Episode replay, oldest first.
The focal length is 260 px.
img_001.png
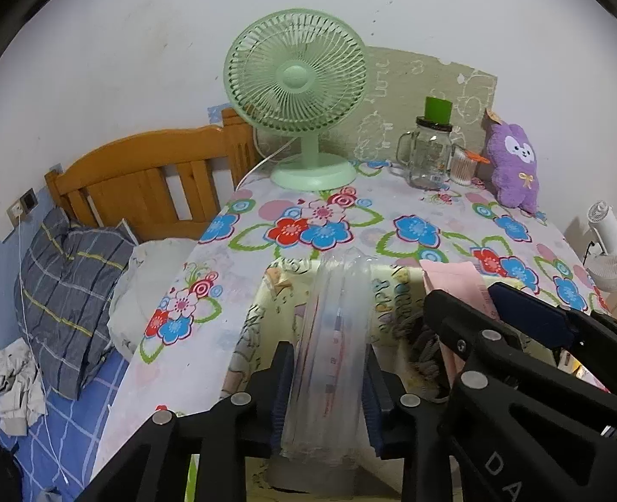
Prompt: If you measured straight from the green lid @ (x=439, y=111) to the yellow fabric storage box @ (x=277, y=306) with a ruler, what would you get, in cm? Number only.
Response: 44.5

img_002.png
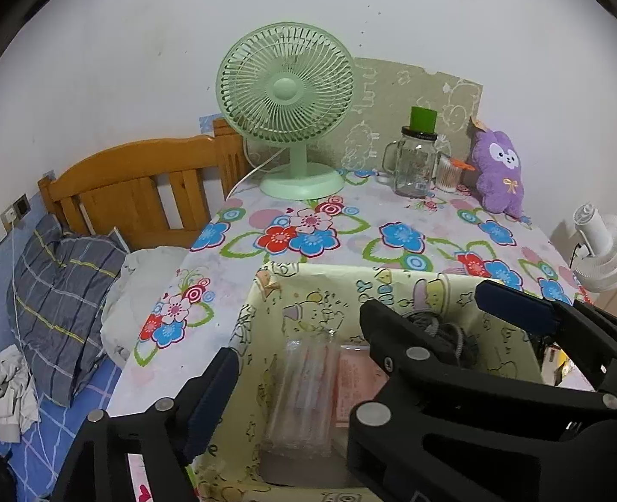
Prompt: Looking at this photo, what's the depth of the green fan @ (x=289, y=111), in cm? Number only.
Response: 35.2

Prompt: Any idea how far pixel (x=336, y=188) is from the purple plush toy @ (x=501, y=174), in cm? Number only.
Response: 37.4

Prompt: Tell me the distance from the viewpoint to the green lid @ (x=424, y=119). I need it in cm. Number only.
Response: 41.7

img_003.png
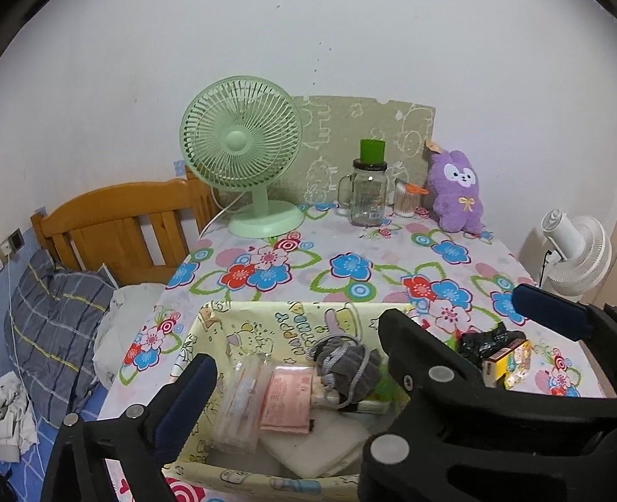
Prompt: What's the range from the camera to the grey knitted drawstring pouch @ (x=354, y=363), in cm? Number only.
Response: 19.5

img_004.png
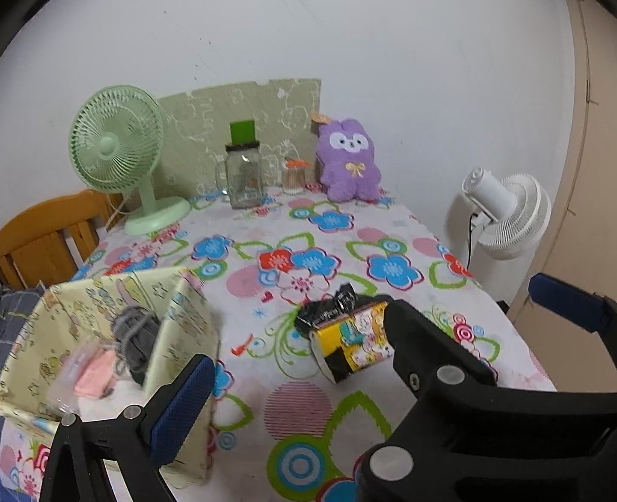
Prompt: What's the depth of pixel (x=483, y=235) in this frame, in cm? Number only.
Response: 64.7

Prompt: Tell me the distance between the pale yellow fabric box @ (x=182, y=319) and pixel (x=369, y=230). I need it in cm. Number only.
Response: 35.7

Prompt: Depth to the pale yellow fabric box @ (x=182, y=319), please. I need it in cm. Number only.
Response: 16.5

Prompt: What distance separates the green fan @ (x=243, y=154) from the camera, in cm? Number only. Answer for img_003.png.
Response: 40.5

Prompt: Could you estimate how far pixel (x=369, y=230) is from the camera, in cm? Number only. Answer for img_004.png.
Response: 45.2

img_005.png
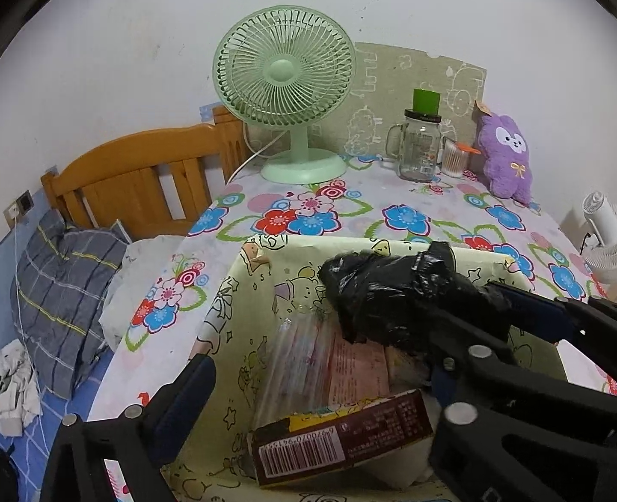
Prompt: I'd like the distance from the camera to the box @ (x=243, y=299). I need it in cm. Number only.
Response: 15.1

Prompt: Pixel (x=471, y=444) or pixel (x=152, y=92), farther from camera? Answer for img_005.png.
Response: pixel (x=152, y=92)

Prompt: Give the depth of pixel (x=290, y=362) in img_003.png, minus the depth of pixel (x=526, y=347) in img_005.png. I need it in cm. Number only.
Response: 13.9

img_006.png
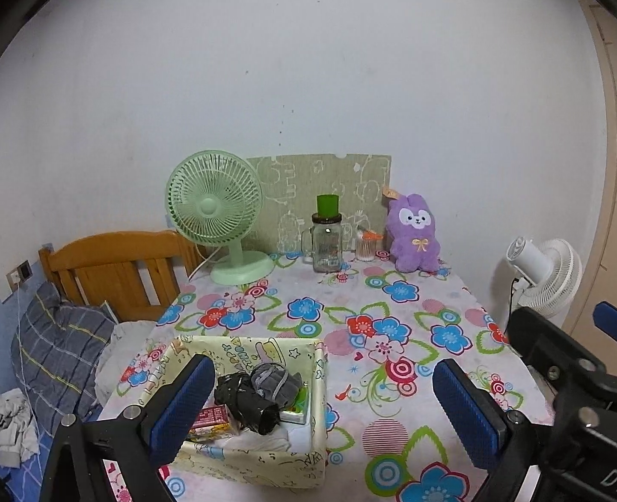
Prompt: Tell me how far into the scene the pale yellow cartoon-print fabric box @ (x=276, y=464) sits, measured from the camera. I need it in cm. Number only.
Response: 15.8

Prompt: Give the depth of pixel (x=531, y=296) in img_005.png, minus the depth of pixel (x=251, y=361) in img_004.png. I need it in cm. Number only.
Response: -14.5

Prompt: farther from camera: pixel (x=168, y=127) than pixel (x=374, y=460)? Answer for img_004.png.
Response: yes

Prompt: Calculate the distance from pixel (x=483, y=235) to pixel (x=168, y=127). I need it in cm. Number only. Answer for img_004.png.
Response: 90.5

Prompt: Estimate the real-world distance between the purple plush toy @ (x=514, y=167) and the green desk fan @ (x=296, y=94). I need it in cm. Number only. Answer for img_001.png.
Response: 46.2

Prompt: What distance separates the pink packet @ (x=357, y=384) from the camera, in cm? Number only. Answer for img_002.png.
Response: 17.1

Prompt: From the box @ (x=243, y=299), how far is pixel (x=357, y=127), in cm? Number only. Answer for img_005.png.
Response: 54.0

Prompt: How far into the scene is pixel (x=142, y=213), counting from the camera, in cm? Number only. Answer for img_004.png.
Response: 52.9

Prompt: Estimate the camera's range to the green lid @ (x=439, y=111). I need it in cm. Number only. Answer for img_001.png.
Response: 38.7

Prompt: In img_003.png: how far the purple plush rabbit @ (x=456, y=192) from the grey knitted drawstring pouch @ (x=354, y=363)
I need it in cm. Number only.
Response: 50.3

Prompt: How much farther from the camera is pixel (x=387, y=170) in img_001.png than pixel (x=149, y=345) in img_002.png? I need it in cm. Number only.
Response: 31.0

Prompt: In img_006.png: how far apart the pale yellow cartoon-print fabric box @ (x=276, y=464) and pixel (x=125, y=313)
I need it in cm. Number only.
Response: 100.3

